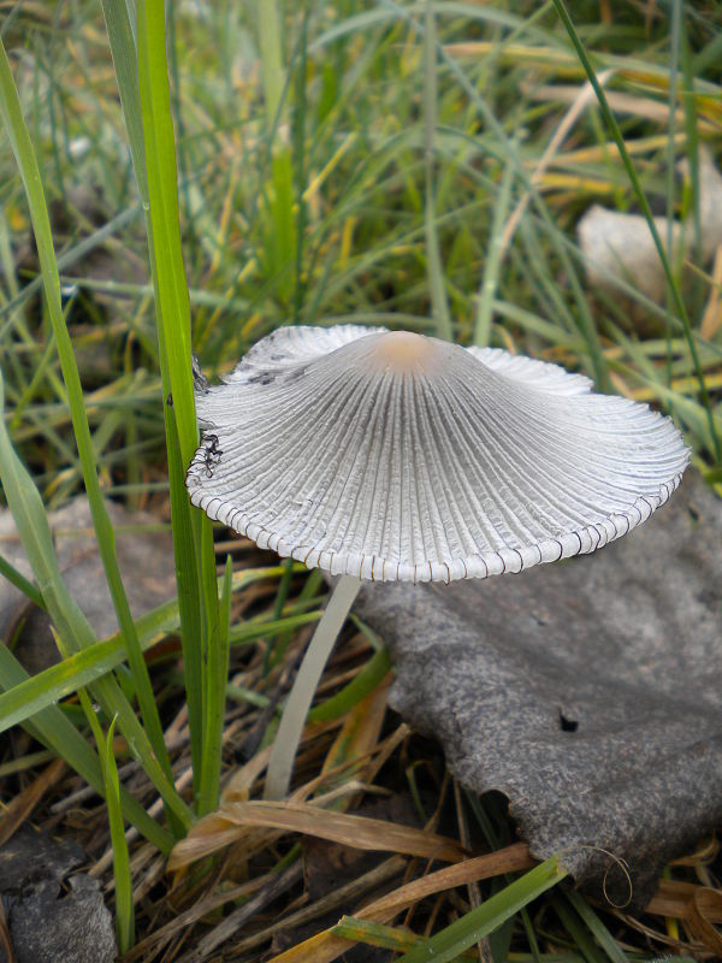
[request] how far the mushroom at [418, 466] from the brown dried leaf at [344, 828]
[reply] 3.6 centimeters
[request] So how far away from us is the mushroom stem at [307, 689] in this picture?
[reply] 11.9 centimeters
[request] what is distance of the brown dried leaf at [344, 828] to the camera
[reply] 11.7 centimeters
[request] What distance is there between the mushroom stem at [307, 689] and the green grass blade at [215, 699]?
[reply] 1.0 centimeters
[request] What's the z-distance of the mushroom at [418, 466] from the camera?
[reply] 10.9 centimeters
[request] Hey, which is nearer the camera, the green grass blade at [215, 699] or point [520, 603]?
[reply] the green grass blade at [215, 699]
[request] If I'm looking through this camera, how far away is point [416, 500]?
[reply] 10.7 centimeters
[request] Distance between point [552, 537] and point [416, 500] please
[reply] 1.2 centimeters
